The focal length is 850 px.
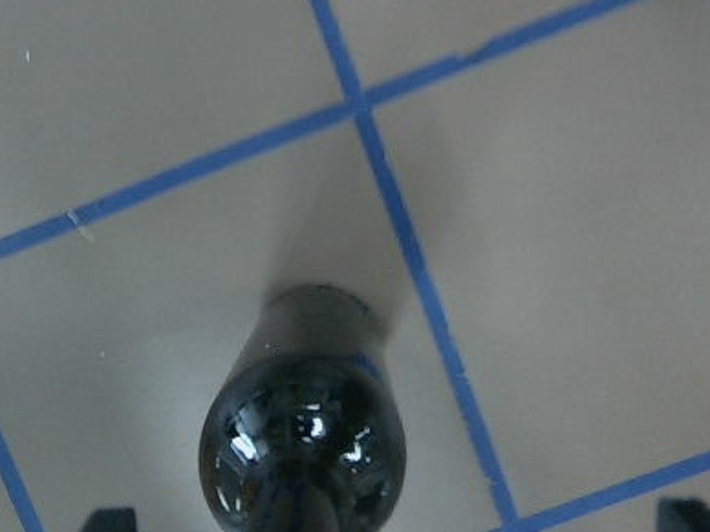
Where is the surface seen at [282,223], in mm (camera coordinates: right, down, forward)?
(-37, -22, 434)

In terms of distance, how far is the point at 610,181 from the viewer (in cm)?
43.2

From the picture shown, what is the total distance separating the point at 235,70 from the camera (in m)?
0.420

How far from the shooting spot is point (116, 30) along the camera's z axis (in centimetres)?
41.5

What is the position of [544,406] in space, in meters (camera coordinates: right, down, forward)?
(0.098, 0.073, 0.453)

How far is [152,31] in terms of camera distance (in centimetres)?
41.6

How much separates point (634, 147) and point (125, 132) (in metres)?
0.256

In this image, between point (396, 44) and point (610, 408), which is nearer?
point (396, 44)

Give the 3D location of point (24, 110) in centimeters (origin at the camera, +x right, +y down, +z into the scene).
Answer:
(-16.7, -7.9, 42.2)

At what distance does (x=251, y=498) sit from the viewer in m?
0.277

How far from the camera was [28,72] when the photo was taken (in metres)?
0.419

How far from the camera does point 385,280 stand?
440 millimetres

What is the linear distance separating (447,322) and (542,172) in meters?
0.091

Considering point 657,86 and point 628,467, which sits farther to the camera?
point 628,467

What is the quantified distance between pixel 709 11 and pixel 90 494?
15.88 inches

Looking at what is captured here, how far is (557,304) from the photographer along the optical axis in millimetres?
443

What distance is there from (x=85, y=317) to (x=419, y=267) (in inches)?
6.92

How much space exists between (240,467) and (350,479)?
0.119 ft

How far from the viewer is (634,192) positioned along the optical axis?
1.421ft

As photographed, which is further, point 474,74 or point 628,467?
point 628,467

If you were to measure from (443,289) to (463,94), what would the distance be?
0.100 m
